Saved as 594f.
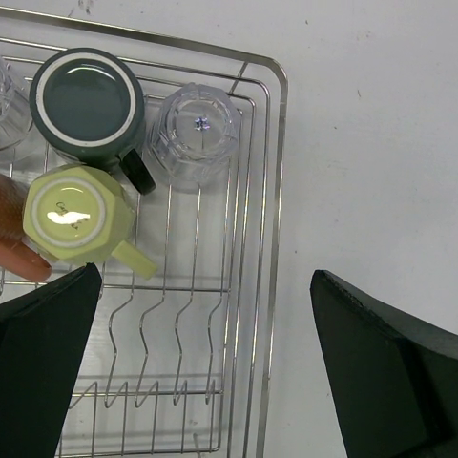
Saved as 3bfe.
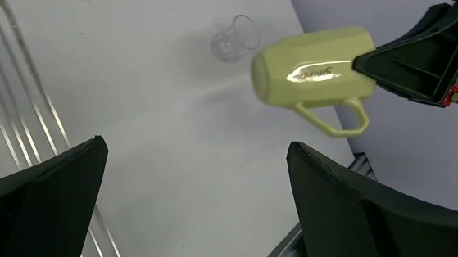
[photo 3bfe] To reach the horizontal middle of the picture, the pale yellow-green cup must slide left.
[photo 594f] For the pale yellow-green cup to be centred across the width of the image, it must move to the right.
